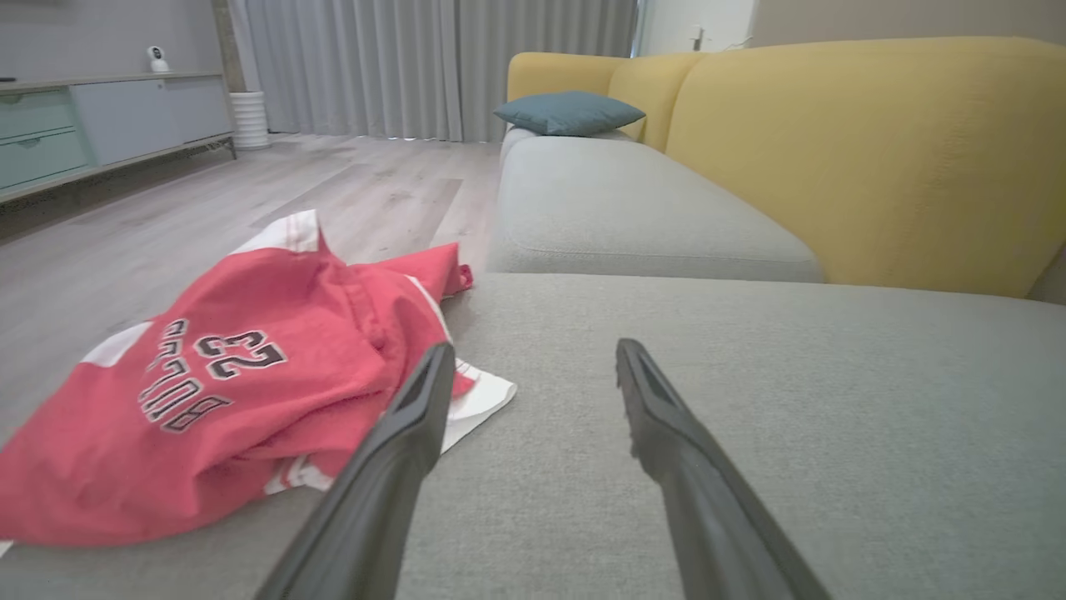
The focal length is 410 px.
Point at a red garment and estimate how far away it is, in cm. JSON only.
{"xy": [235, 392], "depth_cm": 18.6}
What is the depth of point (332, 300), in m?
0.247
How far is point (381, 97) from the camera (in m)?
3.333
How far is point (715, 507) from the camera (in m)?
0.062
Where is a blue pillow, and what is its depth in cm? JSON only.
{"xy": [568, 113], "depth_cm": 158.1}
